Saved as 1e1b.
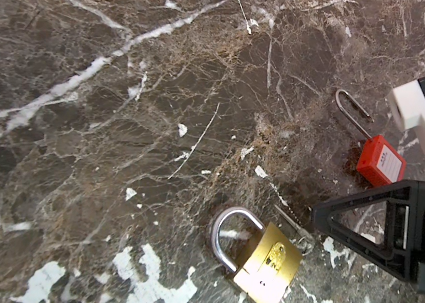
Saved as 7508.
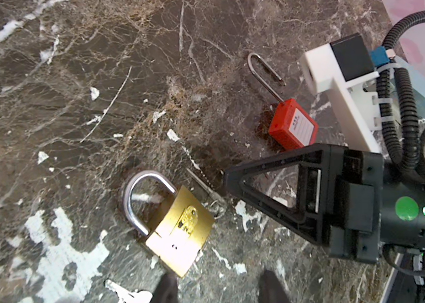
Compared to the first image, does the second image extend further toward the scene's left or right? right
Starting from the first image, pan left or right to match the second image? right
